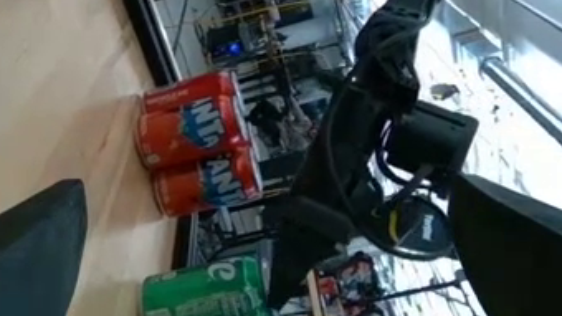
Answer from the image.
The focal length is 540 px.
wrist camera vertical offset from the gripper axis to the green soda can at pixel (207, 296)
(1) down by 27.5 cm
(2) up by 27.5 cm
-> (1) down by 27.5 cm
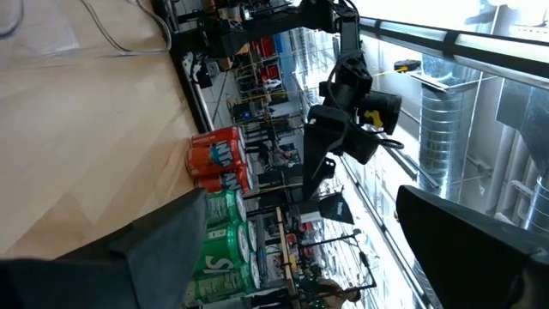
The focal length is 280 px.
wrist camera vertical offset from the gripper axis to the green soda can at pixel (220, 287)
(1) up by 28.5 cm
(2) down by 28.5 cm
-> (2) down by 28.5 cm
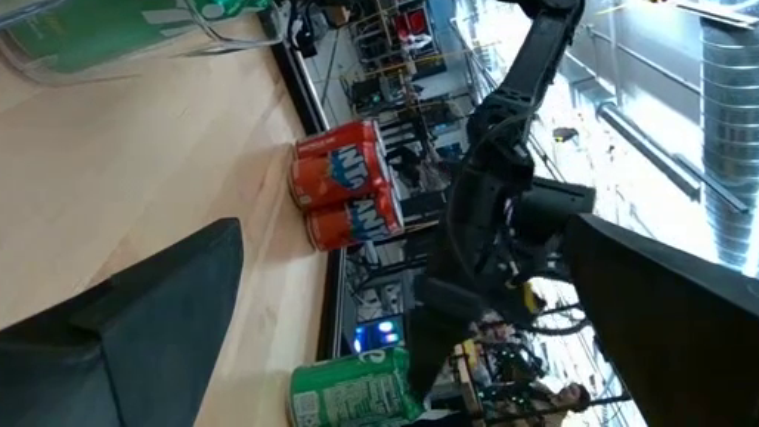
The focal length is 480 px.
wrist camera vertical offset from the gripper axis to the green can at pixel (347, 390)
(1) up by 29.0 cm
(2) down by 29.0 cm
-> (2) down by 29.0 cm
